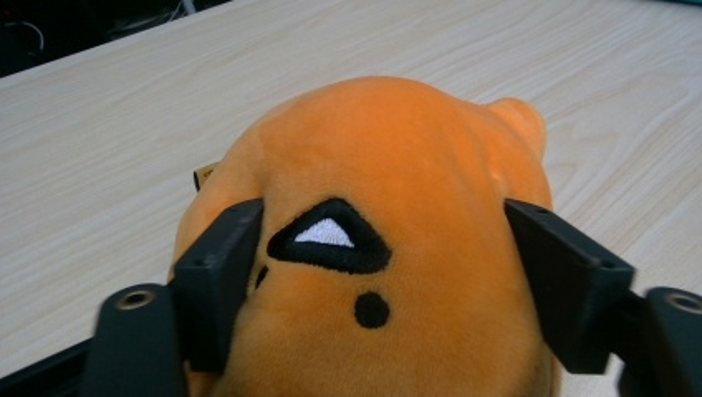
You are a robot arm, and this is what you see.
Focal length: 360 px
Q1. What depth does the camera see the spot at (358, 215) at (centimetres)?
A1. Approximately 7.8 centimetres

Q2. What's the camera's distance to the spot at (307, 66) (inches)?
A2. Approximately 11.4 inches

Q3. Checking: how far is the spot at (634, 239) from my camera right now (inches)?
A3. Approximately 6.8 inches

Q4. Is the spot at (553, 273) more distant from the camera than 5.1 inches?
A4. No

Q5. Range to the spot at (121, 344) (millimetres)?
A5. Approximately 53 millimetres

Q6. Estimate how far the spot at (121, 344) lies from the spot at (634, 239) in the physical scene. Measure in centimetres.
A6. Approximately 20.9 centimetres

